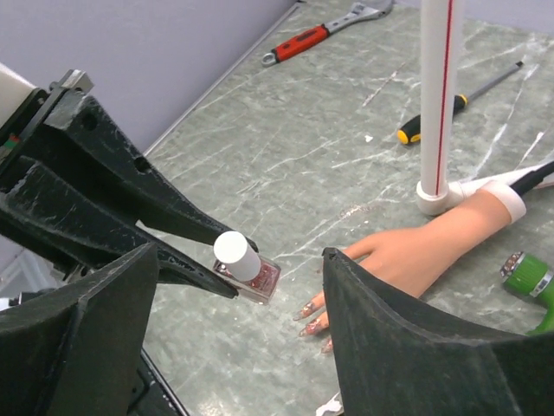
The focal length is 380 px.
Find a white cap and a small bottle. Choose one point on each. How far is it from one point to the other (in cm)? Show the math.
White cap: at (234, 251), depth ≈ 17.1 cm
Small bottle: at (249, 270), depth ≈ 18.3 cm
Gap in the image plane ≈ 1.3 cm
Depth gap = 18.3 − 17.1 = 1.2 cm
Straight-line distance = √(gap in the image plane² + depth gap²) = √(1.3² + 1.2²) = 1.8 cm
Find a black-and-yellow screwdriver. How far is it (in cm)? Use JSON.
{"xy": [409, 132], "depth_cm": 50.0}
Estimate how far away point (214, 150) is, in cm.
65.3
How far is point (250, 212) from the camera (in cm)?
56.0
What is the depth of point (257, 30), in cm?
80.8
